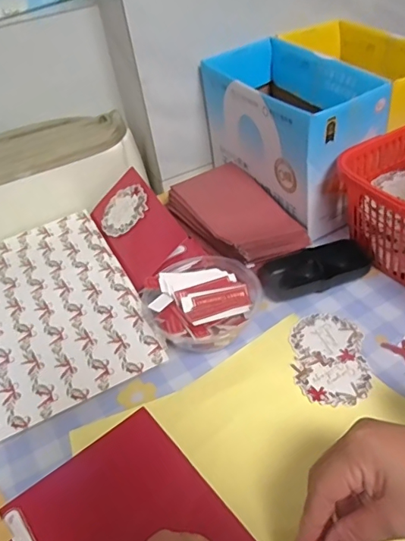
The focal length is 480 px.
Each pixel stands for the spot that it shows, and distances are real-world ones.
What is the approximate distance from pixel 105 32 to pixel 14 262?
0.32 m

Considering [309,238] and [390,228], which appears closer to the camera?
[390,228]

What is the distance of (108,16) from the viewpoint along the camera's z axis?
0.61m

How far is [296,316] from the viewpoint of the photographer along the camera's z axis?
48.4 centimetres

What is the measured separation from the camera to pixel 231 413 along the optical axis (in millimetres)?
405

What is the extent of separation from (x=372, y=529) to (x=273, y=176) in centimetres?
40.3

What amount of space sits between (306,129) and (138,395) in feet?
1.01

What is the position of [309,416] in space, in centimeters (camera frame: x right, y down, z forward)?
(9.1, 12.3, 39.4)

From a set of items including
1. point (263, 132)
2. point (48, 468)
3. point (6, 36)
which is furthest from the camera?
point (6, 36)

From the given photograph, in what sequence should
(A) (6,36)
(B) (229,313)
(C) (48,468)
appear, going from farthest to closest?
(A) (6,36) > (B) (229,313) > (C) (48,468)

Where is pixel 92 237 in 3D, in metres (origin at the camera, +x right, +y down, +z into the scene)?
(-0.135, -0.040, 0.601)

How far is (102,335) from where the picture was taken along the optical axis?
18.65 inches

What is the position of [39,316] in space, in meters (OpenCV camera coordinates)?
(-0.169, 0.049, 0.505)

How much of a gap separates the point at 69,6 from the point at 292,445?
607 millimetres

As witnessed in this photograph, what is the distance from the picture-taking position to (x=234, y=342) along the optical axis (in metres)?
0.47

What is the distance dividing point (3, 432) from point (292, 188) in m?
0.38

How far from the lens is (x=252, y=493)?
1.165ft

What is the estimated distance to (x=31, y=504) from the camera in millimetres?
377

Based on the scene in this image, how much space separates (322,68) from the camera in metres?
0.58

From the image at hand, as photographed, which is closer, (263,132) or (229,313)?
(229,313)

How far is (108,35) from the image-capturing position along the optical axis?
0.64m

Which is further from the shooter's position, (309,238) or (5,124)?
(5,124)

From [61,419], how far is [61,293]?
0.487ft
